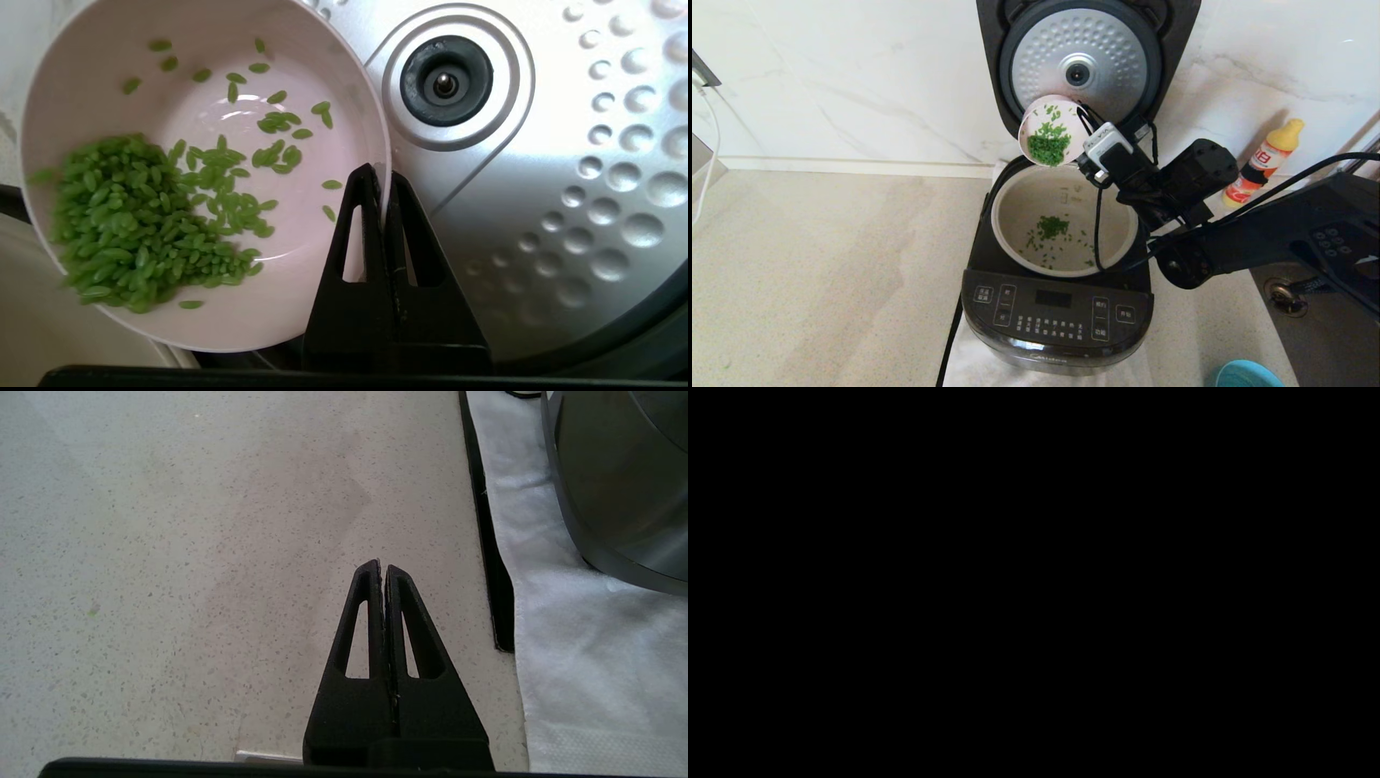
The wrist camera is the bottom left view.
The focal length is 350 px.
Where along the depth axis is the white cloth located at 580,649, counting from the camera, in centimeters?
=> 31.2 centimeters.
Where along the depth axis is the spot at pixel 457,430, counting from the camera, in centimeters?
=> 50.0 centimeters.
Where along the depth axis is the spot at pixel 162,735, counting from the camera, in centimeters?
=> 27.7 centimeters.
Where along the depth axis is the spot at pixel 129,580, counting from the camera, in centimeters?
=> 35.2 centimeters.
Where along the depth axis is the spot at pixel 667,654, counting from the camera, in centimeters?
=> 30.7 centimeters.
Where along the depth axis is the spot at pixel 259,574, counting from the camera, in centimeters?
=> 35.6 centimeters.
